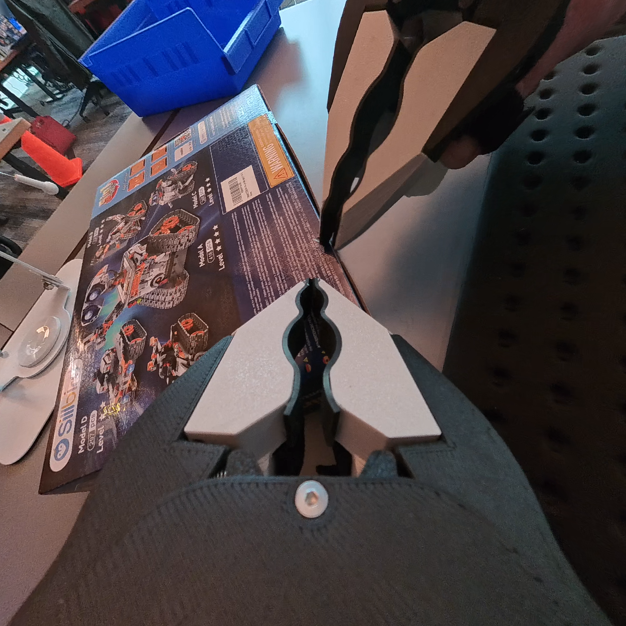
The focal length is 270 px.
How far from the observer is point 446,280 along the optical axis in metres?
0.186

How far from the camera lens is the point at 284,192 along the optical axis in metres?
0.194

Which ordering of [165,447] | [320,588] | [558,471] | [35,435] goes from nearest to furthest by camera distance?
[320,588] < [165,447] < [558,471] < [35,435]

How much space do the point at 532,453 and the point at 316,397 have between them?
0.331ft

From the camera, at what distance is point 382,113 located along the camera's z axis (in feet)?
0.447

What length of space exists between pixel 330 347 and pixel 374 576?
0.069 metres

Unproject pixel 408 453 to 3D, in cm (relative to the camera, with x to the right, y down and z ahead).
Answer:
(2.2, 3.2, 6.0)

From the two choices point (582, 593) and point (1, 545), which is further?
point (1, 545)

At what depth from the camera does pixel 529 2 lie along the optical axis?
0.086m

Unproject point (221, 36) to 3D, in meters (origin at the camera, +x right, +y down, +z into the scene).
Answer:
(-0.176, -0.533, 0.516)

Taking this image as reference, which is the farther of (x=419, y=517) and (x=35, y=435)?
(x=35, y=435)

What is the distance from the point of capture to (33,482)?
24.0 cm

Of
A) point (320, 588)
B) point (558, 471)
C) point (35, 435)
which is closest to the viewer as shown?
point (320, 588)

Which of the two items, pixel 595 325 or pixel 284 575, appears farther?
pixel 595 325

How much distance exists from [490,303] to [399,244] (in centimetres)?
8.3

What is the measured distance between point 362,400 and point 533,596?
0.138 feet

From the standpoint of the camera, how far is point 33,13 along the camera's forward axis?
2338 mm

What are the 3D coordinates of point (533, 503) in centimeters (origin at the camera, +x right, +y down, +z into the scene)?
(4.3, 3.7, 5.2)

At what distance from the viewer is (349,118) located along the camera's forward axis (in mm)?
131

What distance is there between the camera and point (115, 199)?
0.929 feet

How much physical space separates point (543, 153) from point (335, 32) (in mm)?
390

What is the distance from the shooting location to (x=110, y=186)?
30.2cm

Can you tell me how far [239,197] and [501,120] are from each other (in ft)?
0.552
